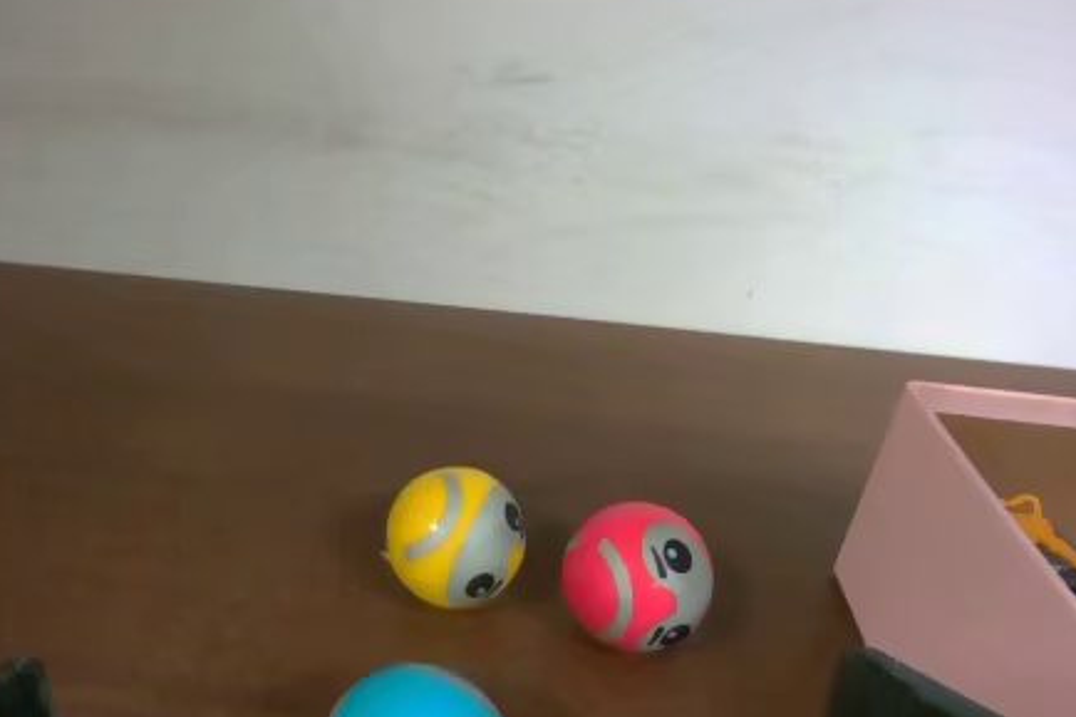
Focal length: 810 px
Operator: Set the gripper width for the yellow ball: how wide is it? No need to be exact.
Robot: 6 centimeters
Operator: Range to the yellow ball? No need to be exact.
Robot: 32 centimeters
